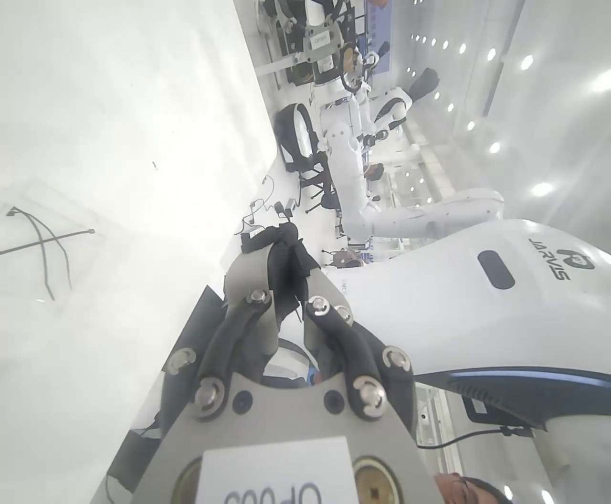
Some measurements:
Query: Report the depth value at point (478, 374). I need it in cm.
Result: 28.7 centimeters
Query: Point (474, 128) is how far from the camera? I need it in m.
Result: 4.727 meters
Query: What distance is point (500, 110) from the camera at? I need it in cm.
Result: 413.6 centimeters
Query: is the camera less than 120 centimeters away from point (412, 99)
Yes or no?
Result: no
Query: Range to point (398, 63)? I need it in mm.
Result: 5030 millimeters
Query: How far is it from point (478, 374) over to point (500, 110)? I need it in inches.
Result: 240.4 inches
